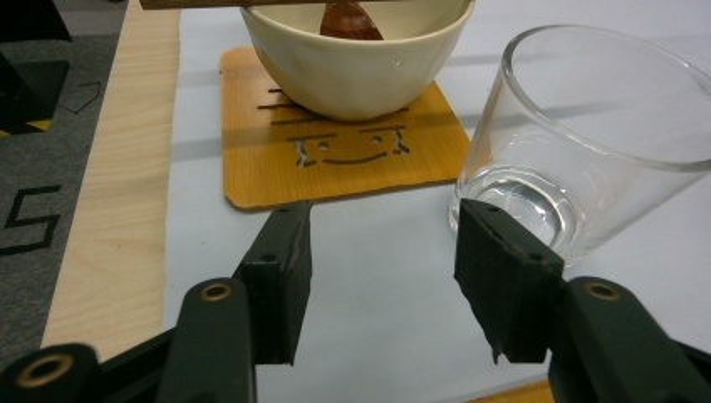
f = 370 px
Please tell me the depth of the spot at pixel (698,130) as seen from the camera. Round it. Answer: The camera is 5 inches from the spot at pixel (698,130).
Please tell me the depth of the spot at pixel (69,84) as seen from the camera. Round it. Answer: The camera is 47 inches from the spot at pixel (69,84).
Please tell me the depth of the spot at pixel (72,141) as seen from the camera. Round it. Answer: The camera is 42 inches from the spot at pixel (72,141).
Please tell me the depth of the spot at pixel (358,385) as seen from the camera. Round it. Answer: The camera is 5 inches from the spot at pixel (358,385).
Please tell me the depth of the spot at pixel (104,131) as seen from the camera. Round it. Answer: The camera is 9 inches from the spot at pixel (104,131).
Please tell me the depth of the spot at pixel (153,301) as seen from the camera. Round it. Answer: The camera is 7 inches from the spot at pixel (153,301).
